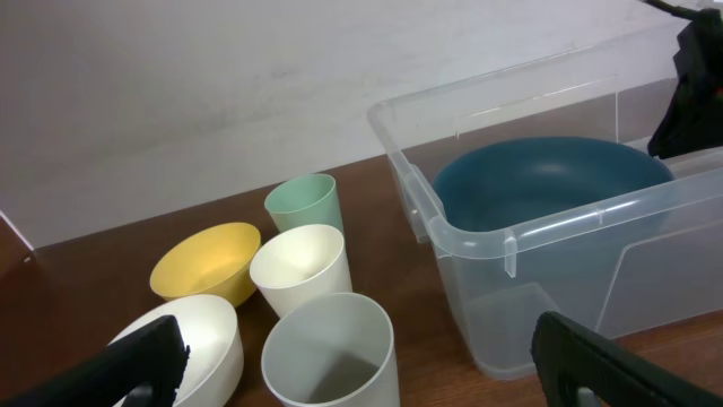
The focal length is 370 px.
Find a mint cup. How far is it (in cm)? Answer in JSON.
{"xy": [295, 199], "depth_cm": 39.9}
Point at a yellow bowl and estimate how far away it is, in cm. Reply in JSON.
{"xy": [201, 267], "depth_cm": 43.0}
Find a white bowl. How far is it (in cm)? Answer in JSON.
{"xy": [205, 312], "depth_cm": 32.7}
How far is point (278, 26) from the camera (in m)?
0.52
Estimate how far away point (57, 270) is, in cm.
54.6
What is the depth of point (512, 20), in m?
0.55
